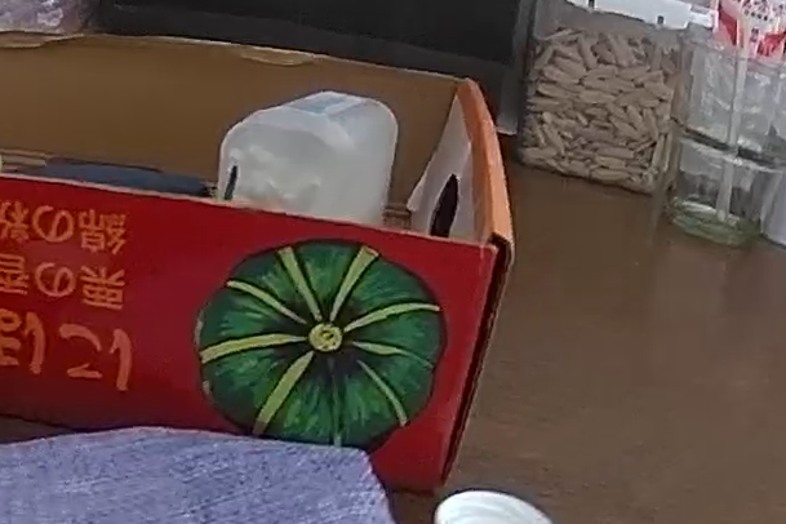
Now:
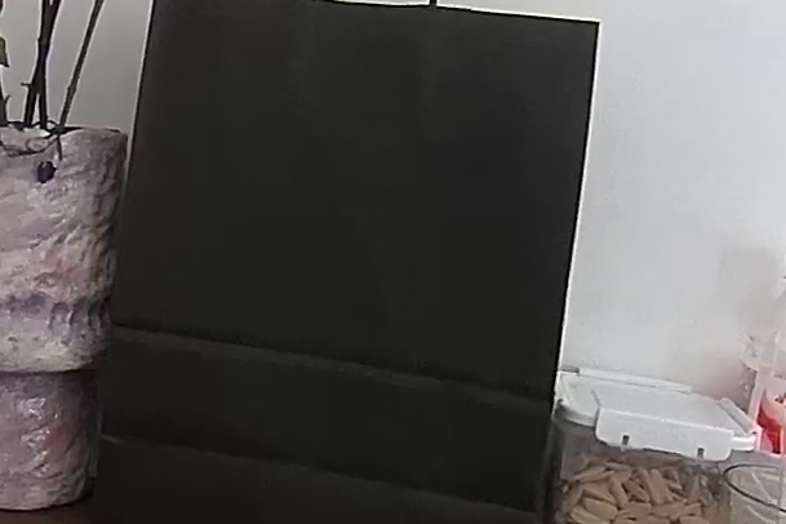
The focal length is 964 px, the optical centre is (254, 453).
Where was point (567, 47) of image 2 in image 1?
out of view
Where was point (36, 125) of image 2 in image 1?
out of view
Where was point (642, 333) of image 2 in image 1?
out of view
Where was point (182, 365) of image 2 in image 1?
out of view
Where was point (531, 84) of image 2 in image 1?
out of view
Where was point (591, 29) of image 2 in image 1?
out of view
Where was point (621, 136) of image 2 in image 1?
out of view
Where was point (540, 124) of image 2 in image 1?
out of view
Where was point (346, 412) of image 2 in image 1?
out of view
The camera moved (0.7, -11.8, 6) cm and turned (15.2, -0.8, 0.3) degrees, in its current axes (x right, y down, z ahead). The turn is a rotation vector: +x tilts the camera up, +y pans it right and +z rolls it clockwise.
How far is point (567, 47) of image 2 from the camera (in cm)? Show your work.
In image 1: out of view, so can't triangulate
Estimated depth ~ 43.7 cm
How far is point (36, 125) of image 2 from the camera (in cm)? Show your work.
In image 1: out of view, so can't triangulate
Estimated depth ~ 52.6 cm
